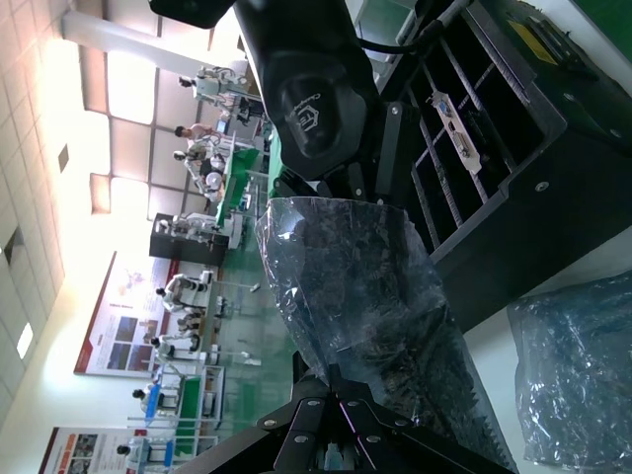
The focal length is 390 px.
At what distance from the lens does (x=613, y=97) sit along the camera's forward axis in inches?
14.04

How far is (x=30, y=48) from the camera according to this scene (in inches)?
188.35

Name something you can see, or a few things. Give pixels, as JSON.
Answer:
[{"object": "container", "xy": [514, 168]}]

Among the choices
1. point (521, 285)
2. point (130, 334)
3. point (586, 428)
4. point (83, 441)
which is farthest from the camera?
point (130, 334)

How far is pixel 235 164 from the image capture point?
17.386ft

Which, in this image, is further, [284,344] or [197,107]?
[197,107]

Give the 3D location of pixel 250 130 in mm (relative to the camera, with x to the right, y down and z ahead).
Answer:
(-1008, -1669, 6200)

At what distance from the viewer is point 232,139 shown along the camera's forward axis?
5.726 m

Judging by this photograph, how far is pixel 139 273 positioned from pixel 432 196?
8553mm

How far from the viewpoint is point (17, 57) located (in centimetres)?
458.4

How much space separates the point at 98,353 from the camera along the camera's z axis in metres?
7.037

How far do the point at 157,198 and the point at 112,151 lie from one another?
135.6cm

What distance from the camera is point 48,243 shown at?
254.04 inches

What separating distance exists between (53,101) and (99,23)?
4.301ft

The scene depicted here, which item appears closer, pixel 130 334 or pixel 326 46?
pixel 326 46

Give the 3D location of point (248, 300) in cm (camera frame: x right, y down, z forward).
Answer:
(-99.7, 100.6, 596.0)

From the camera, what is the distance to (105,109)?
258.00 inches

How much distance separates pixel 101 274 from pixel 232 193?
13.690ft
